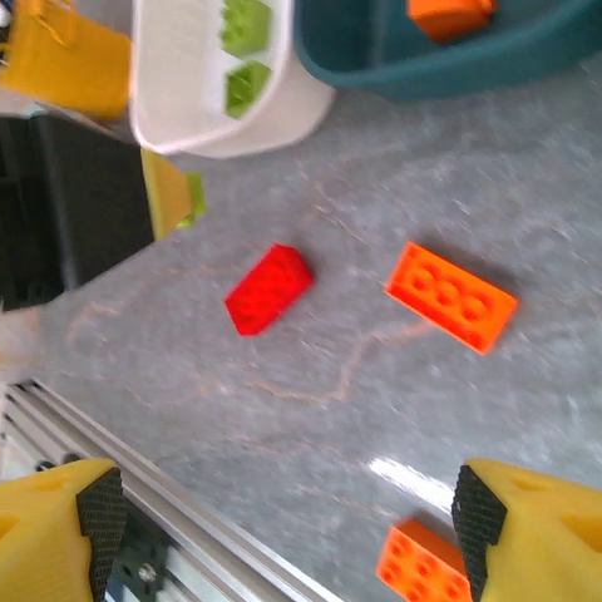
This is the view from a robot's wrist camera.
Prompt: Where does the dark teal tub at (365, 44) lie vertically with respect to the gripper's line of approach, according to the wrist camera?
(A) up: 8 centimetres (B) down: 8 centimetres
Response: A

Prompt: Distance the end effector must still advance to draw level with the orange brick at (463, 304)?
(A) 15 centimetres (B) 28 centimetres
Response: A

Prompt: What is the current distance between the fingertips and the red lego at (271, 287)?
(A) 12 centimetres (B) 8 centimetres (C) 17 centimetres (D) 24 centimetres
Response: D

Prompt: How much reach is still needed along the approach axis to get level with the dark teal tub at (365, 44)?
(A) 14 centimetres (B) 91 centimetres (C) 49 centimetres (D) 26 centimetres
Response: D

Prompt: Determine the left-right offset of the orange brick at (463, 304) from the fingertips.
(A) left: 9 centimetres (B) right: 9 centimetres
Response: B

